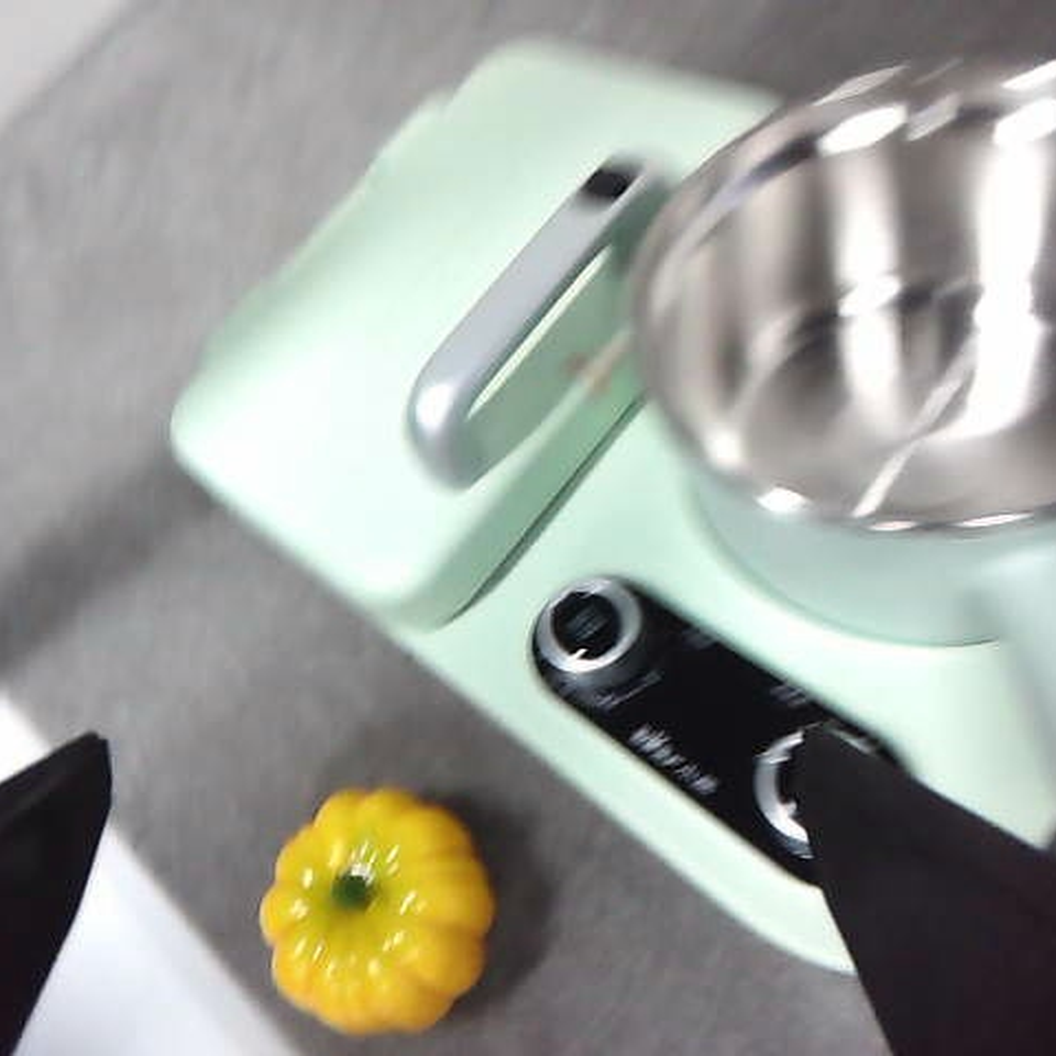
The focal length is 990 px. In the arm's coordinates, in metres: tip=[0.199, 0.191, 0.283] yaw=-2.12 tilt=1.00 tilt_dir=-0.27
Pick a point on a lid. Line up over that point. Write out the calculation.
Lid: at (291, 416)
Where the gripper would land: (760, 1015)
Error right in the image ≈ -0.135 m
Error up in the image ≈ 0.208 m
Image right, in the arm's axes = (cos(yaw), sin(yaw)) = (cos(-2.12), sin(-2.12)) = (-0.522, -0.853)
Image up, in the arm's axes = (-sin(yaw), cos(yaw)) = (0.853, -0.522)
Move = error right × image right + error up × image up = -0.135 × (-0.522, -0.853) + 0.208 × (0.853, -0.522) = (0.248, 0.007) m
Target = tip + move = (0.199, 0.191) + (0.248, 0.007) = (0.447, 0.198) m
Length of the move = √(0.248² + 0.007²) = 0.248 m
Lined up already (within 0.02 m)? 0.248 ≥ 0.02, so no
